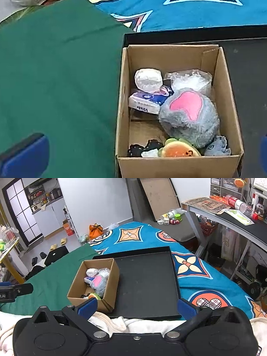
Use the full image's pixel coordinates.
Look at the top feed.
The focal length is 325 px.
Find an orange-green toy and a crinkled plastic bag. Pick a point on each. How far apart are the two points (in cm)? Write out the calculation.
Orange-green toy: at (180, 148), depth ≈ 38.3 cm
Crinkled plastic bag: at (189, 79), depth ≈ 44.2 cm
Offset in the image plane ≈ 8.3 cm
Depth offset = 44.2 − 38.3 = 5.9 cm
Total distance = √(offset in the image plane² + depth offset²) = √(8.3² + 5.9²) = 10.2 cm
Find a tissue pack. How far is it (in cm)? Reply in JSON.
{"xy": [147, 102], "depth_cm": 43.7}
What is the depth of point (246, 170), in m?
0.411
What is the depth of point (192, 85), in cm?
43.6
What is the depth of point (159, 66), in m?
0.475
